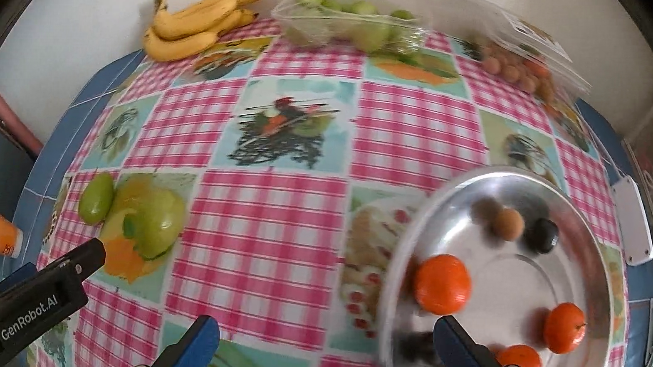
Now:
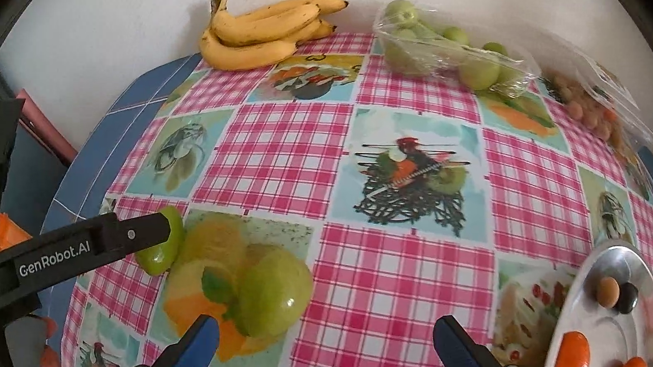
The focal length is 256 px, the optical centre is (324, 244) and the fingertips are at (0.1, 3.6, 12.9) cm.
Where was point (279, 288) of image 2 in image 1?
[155, 214]
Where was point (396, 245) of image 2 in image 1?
[254, 180]
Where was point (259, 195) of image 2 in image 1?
[166, 157]
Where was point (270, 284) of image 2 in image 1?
[150, 211]
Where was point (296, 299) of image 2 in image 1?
[170, 223]
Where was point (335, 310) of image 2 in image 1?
[204, 233]
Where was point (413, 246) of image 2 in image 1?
[268, 180]
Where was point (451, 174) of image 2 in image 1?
[316, 121]
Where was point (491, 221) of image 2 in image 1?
[350, 155]
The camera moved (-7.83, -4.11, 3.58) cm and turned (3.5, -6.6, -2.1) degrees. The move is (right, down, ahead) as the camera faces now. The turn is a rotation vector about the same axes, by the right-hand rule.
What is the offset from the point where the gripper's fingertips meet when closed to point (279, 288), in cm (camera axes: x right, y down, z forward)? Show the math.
Same point in image 1: (155, 214)
Lens distortion: too large to triangulate
Depth by eye ≈ 13.2 cm
Right of the camera = (x - centre x) · depth / focal length = (279 - 324) · 13.2 / 256 = -2.3 cm
Down from the camera = (y - centre y) · depth / focal length = (288 - 244) · 13.2 / 256 = 2.3 cm
Offset = (right, down, depth) - fingertips = (-2.3, 2.3, 13.2) - (0.1, 3.6, 12.9) = (-2.4, -1.3, 0.3) cm
If I closed now, would that point be between the fingertips? maybe
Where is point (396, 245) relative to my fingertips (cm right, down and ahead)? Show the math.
Same point in image 1: (254, 180)
Lens distortion: small
Corrected for the turn = (254, 180) rotated by (-3.5, 6.6, 2.1) degrees = (288, 196)
Shift in x = 288 - 396 = -108 px
Pixels from centre = 288 - 324 = -36 px
Depth = (focal length · move right - pixels from centre · move ahead) / shift = (256 · (-7.83) - (-36) · 3.58) / (-108) = (-2004.48 - (-128.88)) / (-108) = -1875.6 / (-108) = 17.4 cm
Right of the camera ≈ 5.0 cm
Down from the camera ≈ 0.0 cm
Offset = (right, down, depth) - fingertips = (5.0, 0.0, 17.4) - (0.1, 3.6, 12.9) = (4.9, -3.6, 4.5) cm
If I closed now, would that point be between the fingertips? no
